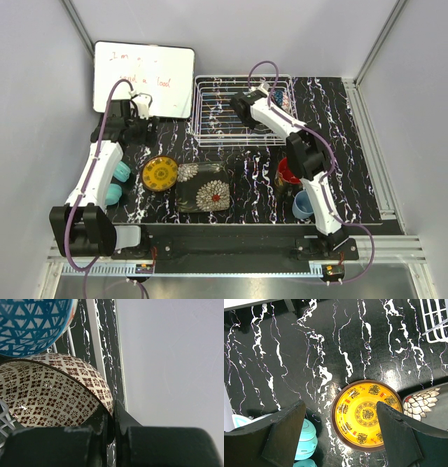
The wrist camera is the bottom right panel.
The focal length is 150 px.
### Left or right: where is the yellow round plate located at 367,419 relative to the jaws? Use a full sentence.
To line up with the yellow round plate located at 367,419, the gripper must shift right.

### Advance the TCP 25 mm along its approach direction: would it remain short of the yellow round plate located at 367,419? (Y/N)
Y

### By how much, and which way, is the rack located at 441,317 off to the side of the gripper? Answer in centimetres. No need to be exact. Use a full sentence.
The lateral offset of the rack located at 441,317 from the gripper fingertips is 19 cm right.

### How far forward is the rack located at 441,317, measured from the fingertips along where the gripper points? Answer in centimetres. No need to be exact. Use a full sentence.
Along where the gripper points, the separation between its tips and the rack located at 441,317 is 20 cm.

